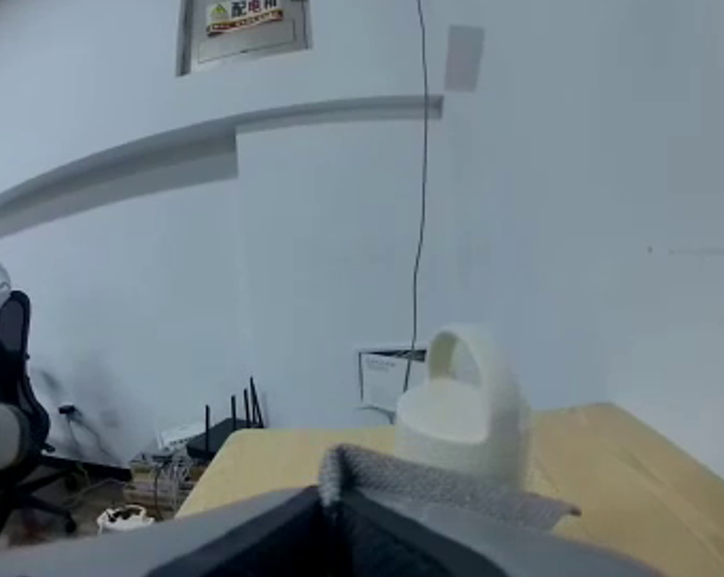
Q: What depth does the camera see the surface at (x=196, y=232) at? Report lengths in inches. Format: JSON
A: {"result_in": 43.2}
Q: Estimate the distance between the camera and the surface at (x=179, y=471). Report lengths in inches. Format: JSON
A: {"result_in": 33.5}
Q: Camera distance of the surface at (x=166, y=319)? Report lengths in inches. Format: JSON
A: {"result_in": 44.0}
